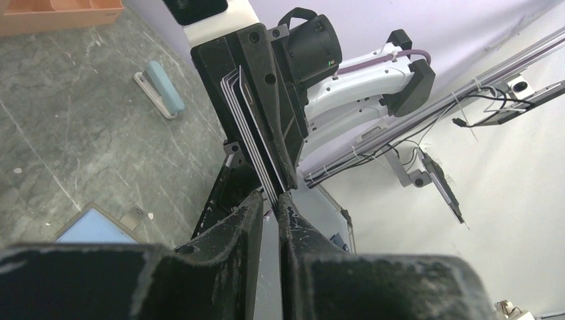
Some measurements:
does the camera sit more than 90 cm from the spot at x=346, y=122
(Y/N)
Answer: N.
The spot at x=529, y=234 to the spot at x=476, y=165, how far, in centimetres? Leave out the unit.
Answer: 42.0
The spot at x=502, y=143 — depth, in centimetres? Leave out the unit.
Answer: 101.4
What's the distance to the spot at x=352, y=151 from the camera position, in centimetres? Leave out the unit.
Answer: 87.4
